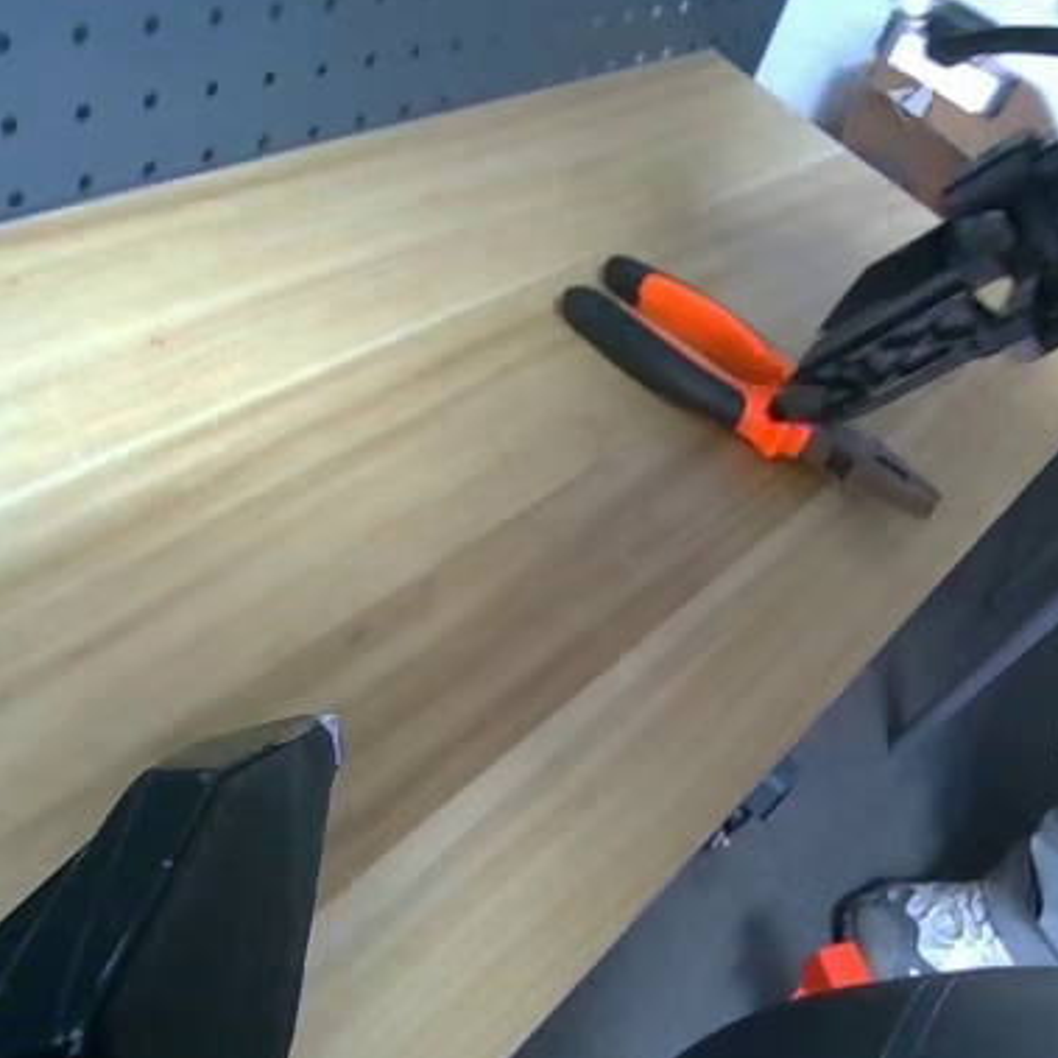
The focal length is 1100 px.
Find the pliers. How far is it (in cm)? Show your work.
Pixel: (671, 333)
Edges: (593, 289), (934, 502)
Apparent size = √((934 − 593)² + (502 − 289)²) = 402 px
Real size ≈ 15.0 cm
Depth = focal length × real size ÷ apparent size = 1100 × 15.0 ÷ 402 = 41.0 cm
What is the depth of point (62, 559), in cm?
28.1
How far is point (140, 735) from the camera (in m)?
0.260
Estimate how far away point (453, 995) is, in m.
0.250
